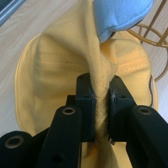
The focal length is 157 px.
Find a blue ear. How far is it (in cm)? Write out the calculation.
Pixel: (119, 11)
Opposite edges: (94, 18), (143, 18)
Size in pixels = 143 − 94 = 49 px
Physical size ≈ 2.8 cm
Distance = focal length × physical size / size in pixels = 157 × 2.8 / 49 = 9.0 cm
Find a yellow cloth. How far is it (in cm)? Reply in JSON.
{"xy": [60, 63], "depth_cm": 13.3}
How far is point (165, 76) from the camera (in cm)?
35.0
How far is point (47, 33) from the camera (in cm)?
12.7
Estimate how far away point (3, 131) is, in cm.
33.4
